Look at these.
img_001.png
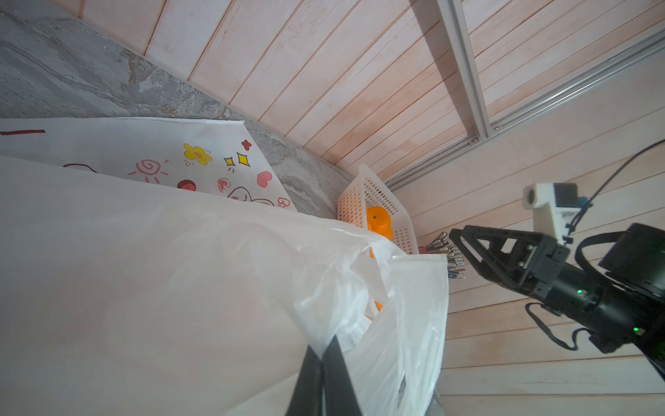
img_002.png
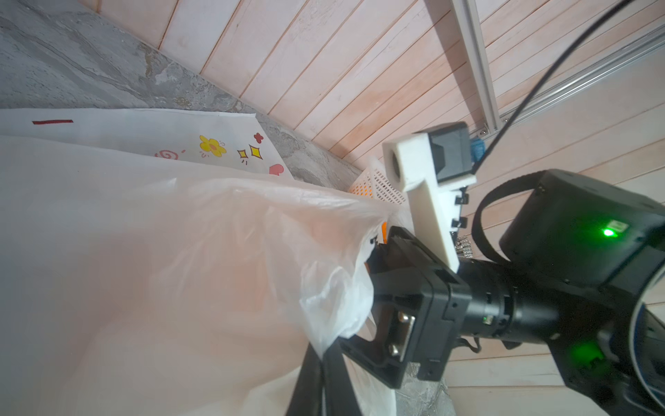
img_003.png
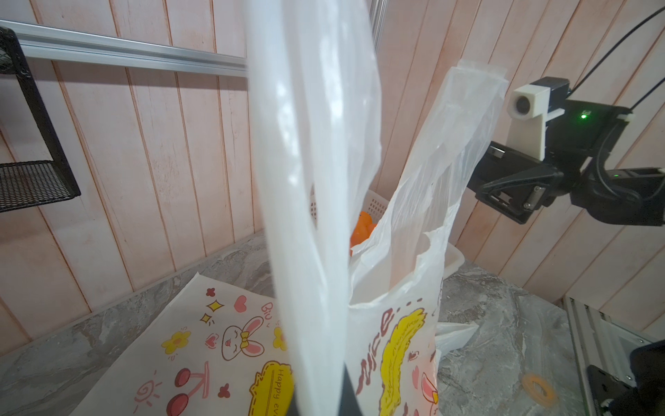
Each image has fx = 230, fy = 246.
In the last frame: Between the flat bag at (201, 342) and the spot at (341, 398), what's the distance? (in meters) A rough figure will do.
0.41

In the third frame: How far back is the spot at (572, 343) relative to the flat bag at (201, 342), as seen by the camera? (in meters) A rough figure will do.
0.12

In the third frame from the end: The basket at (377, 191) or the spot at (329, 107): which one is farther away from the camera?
basket at (377, 191)

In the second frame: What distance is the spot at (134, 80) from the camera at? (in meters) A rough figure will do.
0.30

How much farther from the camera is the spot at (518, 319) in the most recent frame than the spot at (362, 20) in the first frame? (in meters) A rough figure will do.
0.13

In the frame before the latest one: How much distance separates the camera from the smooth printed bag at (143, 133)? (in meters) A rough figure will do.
0.28

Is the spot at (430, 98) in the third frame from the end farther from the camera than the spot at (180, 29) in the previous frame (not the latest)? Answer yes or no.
yes

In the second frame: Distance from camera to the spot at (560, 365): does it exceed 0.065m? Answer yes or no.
yes

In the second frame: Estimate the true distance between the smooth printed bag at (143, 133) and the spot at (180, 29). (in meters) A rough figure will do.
0.19

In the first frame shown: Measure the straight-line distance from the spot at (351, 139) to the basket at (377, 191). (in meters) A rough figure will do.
0.15

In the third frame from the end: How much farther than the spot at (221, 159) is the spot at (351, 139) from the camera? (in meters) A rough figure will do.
0.28

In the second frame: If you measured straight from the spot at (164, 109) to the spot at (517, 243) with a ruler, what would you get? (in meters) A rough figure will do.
0.41

